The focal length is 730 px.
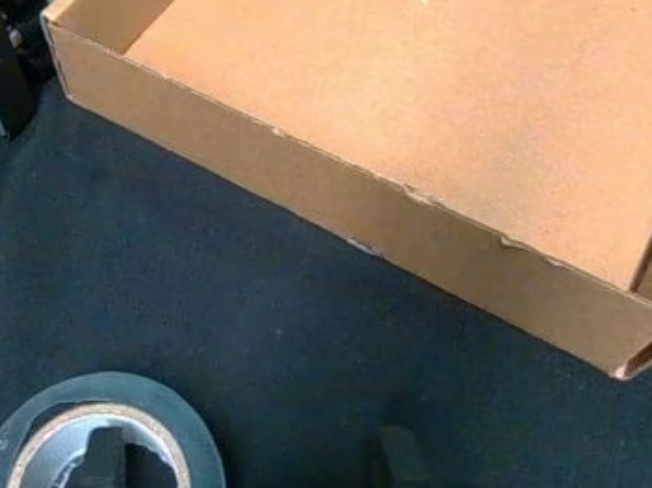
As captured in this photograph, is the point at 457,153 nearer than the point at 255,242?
No

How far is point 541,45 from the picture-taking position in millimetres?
277

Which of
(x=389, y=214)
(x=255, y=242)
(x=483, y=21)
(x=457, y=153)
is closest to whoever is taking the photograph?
(x=389, y=214)

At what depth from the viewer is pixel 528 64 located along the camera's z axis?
10.68 inches

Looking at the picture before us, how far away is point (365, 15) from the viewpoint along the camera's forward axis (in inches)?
10.99

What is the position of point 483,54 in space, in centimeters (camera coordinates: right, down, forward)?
(5.6, -6.9, 27.3)

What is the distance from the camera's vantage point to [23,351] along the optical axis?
0.661 feet

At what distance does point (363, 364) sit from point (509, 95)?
0.12m

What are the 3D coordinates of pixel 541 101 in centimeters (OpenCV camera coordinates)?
(7.3, -4.9, 26.3)

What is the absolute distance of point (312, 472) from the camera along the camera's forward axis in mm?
192

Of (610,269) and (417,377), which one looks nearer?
(417,377)

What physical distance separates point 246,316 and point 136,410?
0.04 m

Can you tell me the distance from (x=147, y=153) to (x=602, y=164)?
0.15 meters

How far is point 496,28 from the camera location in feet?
0.92

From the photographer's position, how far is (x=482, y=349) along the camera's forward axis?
0.21 m

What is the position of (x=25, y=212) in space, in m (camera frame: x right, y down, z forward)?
(-0.097, -0.010, 0.225)

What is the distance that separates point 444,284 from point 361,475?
6.1 cm

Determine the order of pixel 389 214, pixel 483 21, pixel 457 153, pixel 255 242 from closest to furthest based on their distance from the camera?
pixel 389 214 → pixel 255 242 → pixel 457 153 → pixel 483 21

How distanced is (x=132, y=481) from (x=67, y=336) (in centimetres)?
4.7

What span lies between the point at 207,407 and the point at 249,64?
128 millimetres

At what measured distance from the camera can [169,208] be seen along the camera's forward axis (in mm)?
230

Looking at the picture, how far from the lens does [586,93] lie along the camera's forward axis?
10.48 inches

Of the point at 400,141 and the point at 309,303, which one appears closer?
the point at 309,303
